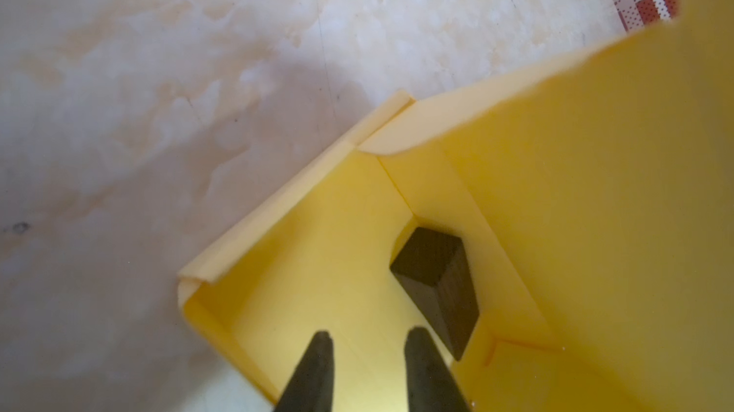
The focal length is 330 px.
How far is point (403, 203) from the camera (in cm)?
17.8
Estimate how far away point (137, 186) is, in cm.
11.3
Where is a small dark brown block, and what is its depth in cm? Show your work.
Position in the image: (429, 269)
Edges: (411, 235), (475, 323)
Size in pixels = sqrt((475 - 411)**2 + (323 - 235)**2) = 109 px
True size ~ 5.5 cm
Depth = focal length * true size / size in pixels = 330 * 5.5 / 109 = 16.7 cm
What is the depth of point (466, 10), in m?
0.260
